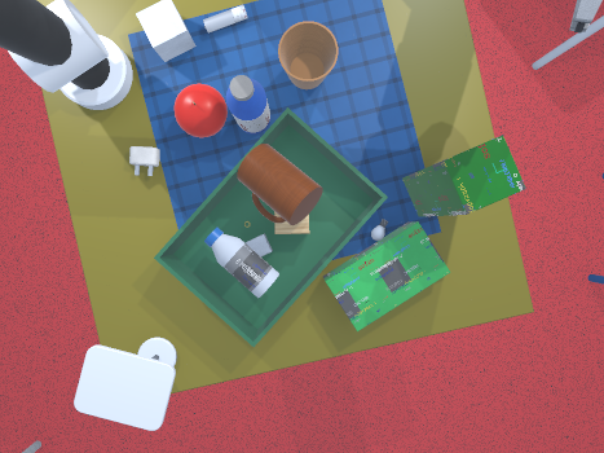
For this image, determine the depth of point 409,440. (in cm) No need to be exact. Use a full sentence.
The camera is separated from point 409,440 by 158 centimetres.
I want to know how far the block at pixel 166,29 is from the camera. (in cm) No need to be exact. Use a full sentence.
The scene depth at the block at pixel 166,29 is 64 centimetres.
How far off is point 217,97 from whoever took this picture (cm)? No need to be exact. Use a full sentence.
The depth of point 217,97 is 64 centimetres.
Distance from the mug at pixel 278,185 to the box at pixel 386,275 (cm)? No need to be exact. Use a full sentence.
The box at pixel 386,275 and the mug at pixel 278,185 sit about 22 centimetres from each other.
